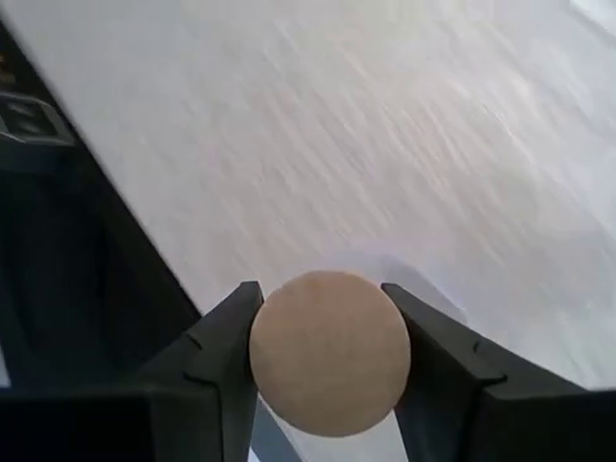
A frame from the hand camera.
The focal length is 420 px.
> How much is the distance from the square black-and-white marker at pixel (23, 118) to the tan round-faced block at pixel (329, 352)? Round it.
28 centimetres
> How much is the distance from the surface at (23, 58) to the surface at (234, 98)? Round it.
20 centimetres
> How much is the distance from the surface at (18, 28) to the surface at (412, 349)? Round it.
39 centimetres
